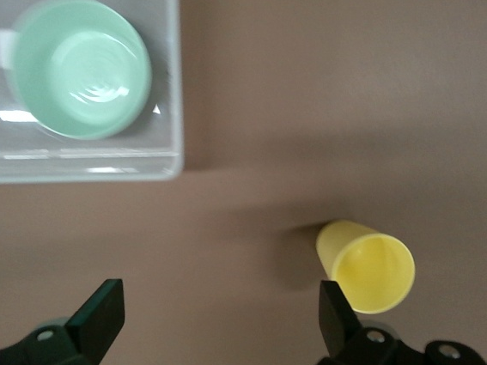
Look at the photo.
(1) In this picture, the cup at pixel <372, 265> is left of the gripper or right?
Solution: To reach the cup at pixel <372, 265>, the hand has to go right.
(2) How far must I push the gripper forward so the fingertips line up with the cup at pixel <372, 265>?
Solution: Along where the gripper points, the separation between its tips and the cup at pixel <372, 265> is 18.0 centimeters.
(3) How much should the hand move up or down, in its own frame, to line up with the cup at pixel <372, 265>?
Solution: The TCP, moving up or down in the end effector's frame to center on the cup at pixel <372, 265>, needs to go 4.9 centimeters down.
